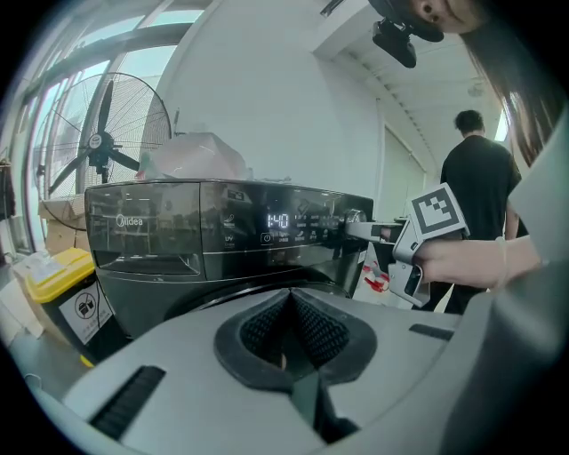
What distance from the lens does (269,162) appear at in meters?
0.882

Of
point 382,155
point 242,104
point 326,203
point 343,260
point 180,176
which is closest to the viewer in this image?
point 180,176

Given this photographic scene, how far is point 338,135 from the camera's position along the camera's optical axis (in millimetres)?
1071

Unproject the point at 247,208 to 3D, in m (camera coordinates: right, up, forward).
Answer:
(-0.049, 0.023, 0.167)

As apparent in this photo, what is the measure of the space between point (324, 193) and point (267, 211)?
10.5 cm

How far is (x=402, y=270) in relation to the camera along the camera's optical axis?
0.503ft

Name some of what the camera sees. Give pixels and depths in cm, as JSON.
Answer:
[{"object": "dial", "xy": [356, 217], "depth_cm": 26.0}]

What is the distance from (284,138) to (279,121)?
0.435 ft

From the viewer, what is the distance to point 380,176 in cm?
149.9

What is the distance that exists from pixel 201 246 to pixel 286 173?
916 millimetres

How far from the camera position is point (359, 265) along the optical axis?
335 mm

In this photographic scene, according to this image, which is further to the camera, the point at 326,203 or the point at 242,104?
the point at 242,104

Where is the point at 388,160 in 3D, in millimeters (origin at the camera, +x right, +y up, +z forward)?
(1688, 1093, 1779)

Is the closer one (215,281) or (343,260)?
(215,281)

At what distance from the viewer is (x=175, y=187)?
0.414 feet

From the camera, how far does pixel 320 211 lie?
0.731ft

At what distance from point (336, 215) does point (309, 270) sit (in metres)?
0.114

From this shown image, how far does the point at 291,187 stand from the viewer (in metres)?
0.190
